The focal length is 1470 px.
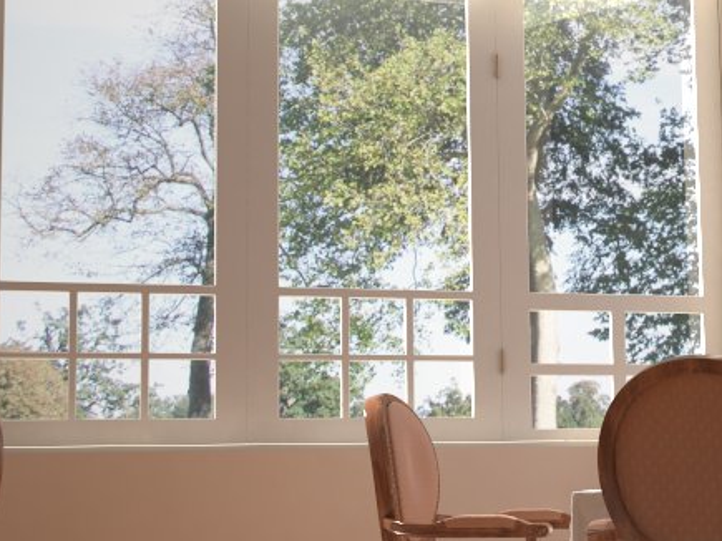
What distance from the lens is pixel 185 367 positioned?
15.1ft

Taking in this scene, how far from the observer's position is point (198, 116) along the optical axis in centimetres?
471

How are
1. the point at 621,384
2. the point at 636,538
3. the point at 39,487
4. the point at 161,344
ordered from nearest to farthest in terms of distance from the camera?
the point at 636,538
the point at 39,487
the point at 161,344
the point at 621,384

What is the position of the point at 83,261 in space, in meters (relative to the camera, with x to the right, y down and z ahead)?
(-0.84, -0.03, 4.57)

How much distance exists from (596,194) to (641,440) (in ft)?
7.82

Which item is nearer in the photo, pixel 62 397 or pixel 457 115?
pixel 62 397

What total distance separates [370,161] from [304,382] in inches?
29.6

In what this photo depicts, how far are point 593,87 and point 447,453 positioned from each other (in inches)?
54.7

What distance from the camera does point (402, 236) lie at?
4.80m

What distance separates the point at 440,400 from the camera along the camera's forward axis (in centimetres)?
476

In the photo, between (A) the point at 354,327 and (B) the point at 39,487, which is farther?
(A) the point at 354,327

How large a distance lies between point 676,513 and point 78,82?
105 inches

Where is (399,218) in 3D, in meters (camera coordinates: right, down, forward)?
(0.13, -0.17, 4.81)

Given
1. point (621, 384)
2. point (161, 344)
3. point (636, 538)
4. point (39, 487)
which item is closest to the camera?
point (636, 538)

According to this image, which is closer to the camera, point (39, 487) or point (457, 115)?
point (39, 487)

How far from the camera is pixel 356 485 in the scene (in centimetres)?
450

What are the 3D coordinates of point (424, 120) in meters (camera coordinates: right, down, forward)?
(0.21, -0.50, 4.87)

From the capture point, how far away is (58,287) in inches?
178

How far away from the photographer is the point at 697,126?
5.08m

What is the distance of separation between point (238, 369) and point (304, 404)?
24 cm

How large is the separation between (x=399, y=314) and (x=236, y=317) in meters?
0.52

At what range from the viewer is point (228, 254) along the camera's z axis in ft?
15.3

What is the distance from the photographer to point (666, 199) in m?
5.03
